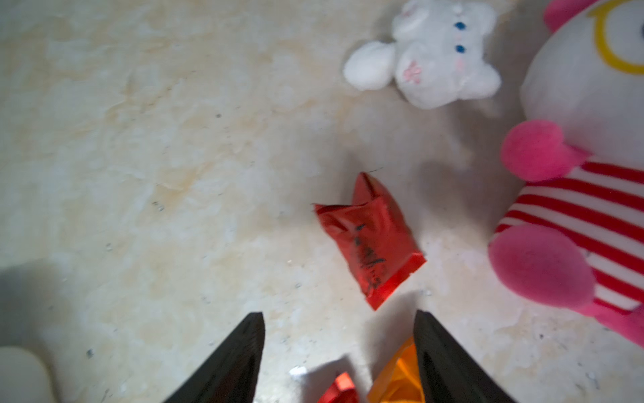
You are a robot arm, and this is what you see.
Query: How far ahead of your fingertips is the plush doll near (574, 209), counting only the way the gripper faces?
Result: 4.7 centimetres
Query: how much left or right till im lined up with the plush doll near (574, 209)
Result: 13.6 centimetres to the right
Query: In the wrist image, what vertical offset does the plush doll near (574, 209) have from the end effector's pointing axis?
Result: 2.8 centimetres up
